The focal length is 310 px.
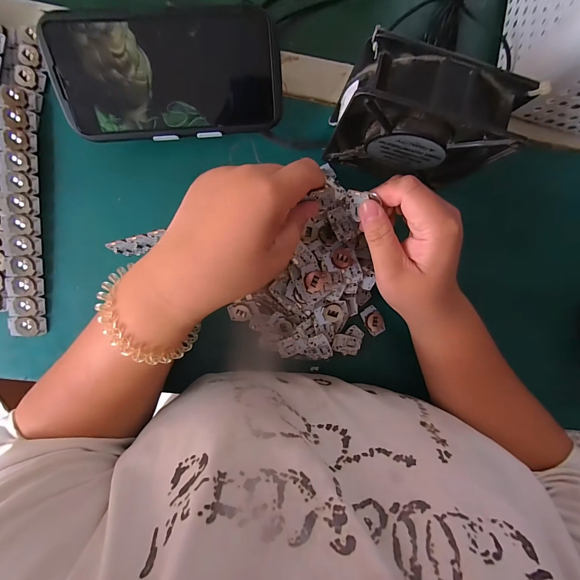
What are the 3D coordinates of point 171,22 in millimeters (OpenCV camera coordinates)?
(-89, -202, 232)

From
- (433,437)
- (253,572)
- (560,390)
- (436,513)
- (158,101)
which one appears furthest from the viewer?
(560,390)

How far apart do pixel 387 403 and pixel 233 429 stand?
0.132 meters

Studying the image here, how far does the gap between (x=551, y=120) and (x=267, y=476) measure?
1.348 feet

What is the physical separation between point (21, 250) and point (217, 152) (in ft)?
0.642

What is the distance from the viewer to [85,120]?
0.837ft

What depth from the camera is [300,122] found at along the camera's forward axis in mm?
298

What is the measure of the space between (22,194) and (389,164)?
326 millimetres

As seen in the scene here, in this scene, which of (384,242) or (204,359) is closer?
(384,242)

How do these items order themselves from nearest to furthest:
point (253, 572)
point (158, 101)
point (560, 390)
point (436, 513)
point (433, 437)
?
point (253, 572), point (436, 513), point (433, 437), point (158, 101), point (560, 390)

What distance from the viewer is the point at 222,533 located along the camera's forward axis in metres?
0.153

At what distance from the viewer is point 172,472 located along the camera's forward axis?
0.177 meters

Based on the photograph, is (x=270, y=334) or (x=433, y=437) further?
(x=270, y=334)

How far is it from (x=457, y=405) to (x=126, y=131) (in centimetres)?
36.8

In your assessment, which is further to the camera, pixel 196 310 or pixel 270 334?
pixel 270 334

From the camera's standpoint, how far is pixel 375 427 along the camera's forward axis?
23.0 cm

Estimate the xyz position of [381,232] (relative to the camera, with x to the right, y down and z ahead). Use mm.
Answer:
(64, -40, 215)

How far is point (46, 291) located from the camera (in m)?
0.285

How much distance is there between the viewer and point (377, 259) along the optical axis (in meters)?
0.223

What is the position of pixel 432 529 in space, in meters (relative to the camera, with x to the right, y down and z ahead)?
(0.079, 0.132, 0.170)

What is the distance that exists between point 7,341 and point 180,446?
219mm

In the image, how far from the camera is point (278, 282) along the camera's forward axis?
0.939 feet

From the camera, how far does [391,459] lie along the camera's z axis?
0.678 ft
